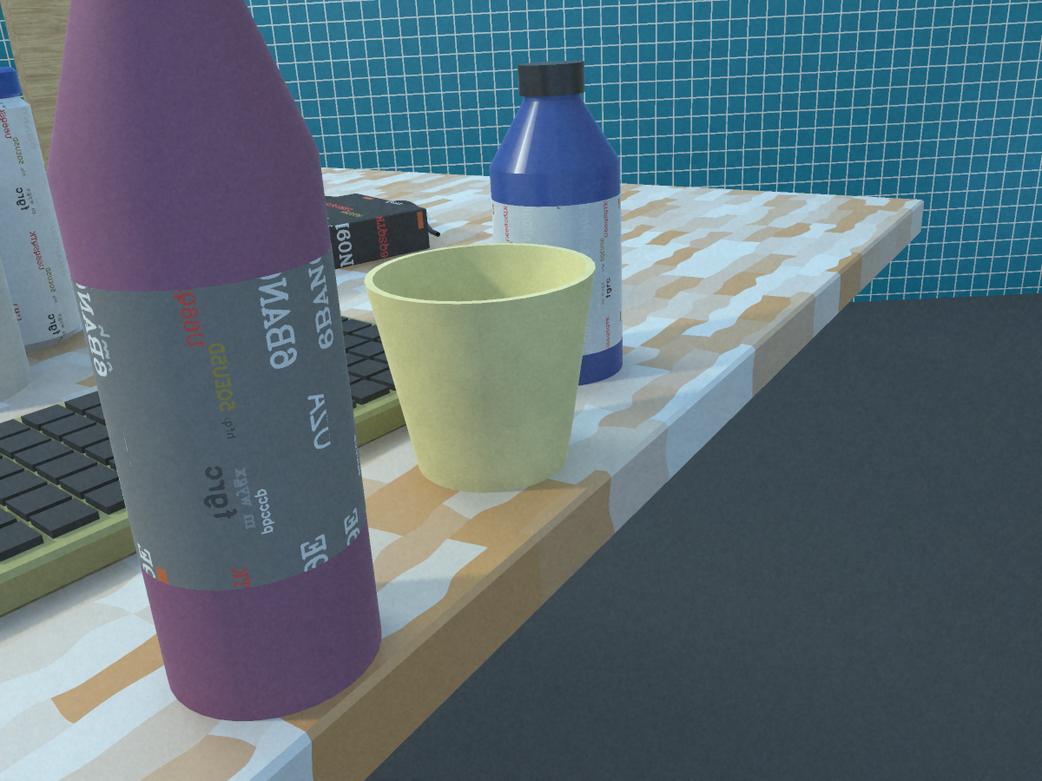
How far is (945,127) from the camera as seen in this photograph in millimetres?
2617

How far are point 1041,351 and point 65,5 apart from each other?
2643 mm

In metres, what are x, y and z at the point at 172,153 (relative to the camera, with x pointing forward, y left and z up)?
(0.189, 0.071, 0.048)

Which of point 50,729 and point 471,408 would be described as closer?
point 50,729

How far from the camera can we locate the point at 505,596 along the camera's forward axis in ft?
1.004

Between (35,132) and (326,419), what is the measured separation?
1.304 ft

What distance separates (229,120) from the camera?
0.636 feet

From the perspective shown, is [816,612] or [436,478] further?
[816,612]

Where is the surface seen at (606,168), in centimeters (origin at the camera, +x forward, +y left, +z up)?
(41.4, -3.8, 9.8)

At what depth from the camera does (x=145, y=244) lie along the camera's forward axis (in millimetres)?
194

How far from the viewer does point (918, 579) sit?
4.823 feet

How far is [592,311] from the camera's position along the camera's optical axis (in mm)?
432

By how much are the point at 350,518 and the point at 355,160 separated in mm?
2563

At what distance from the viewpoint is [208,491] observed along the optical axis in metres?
0.215

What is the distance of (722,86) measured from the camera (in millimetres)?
2583

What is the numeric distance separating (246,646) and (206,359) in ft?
0.248

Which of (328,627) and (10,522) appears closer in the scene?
(328,627)
